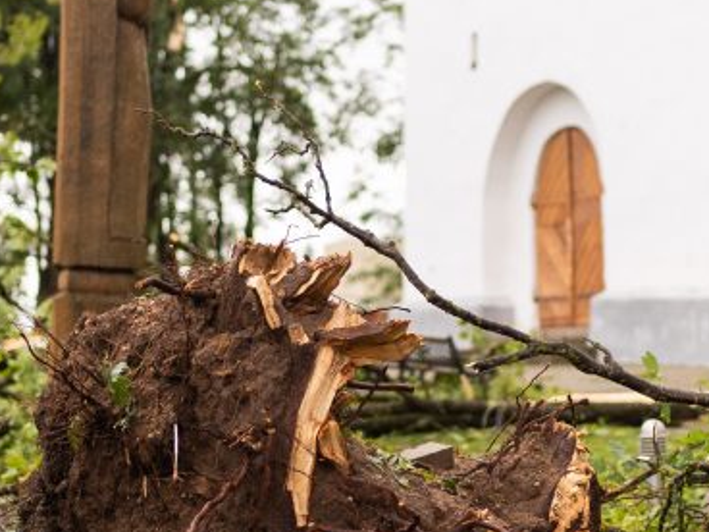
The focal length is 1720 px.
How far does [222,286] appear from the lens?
378 cm

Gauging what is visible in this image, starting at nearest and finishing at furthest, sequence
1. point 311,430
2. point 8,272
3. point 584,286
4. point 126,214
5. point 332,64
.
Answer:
point 311,430
point 126,214
point 584,286
point 8,272
point 332,64

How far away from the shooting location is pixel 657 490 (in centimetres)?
458

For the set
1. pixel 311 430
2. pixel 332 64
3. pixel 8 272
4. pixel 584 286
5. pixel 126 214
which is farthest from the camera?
pixel 332 64

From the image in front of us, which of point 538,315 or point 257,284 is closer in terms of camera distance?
point 257,284

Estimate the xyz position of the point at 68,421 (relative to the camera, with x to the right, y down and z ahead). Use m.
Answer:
(-0.65, 0.36, 4.03)

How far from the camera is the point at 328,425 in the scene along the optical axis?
3.42m

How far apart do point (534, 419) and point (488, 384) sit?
6940 millimetres

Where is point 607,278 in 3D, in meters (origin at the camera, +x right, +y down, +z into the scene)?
(2.58, 0.12, 17.46)

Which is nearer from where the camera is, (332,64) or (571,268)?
(571,268)

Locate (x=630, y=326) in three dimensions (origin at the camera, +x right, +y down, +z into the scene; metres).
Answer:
(2.70, 0.59, 16.69)

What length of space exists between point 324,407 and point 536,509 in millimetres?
558

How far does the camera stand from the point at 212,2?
30.0 meters

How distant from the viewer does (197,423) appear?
11.9 ft

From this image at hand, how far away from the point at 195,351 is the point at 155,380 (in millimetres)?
130

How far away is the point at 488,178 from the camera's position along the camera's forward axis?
1959 centimetres

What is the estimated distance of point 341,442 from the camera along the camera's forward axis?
3.47 m

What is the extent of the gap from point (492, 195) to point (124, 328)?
15.8 m

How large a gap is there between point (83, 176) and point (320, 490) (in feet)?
15.8

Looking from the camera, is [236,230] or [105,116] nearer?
[105,116]

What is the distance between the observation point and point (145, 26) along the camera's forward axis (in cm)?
826

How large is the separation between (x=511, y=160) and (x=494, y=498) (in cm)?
1617

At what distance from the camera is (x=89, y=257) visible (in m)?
8.09
